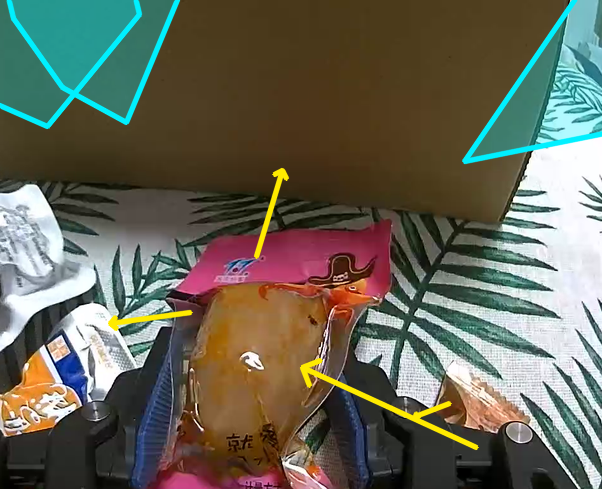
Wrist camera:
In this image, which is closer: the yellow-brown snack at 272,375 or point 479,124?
yellow-brown snack at 272,375
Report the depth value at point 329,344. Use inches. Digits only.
4.0
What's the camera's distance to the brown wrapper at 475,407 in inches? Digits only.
4.1
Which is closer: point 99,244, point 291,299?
point 291,299
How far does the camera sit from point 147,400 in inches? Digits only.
3.2
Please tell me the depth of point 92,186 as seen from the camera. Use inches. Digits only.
7.5
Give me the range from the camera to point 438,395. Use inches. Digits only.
4.5
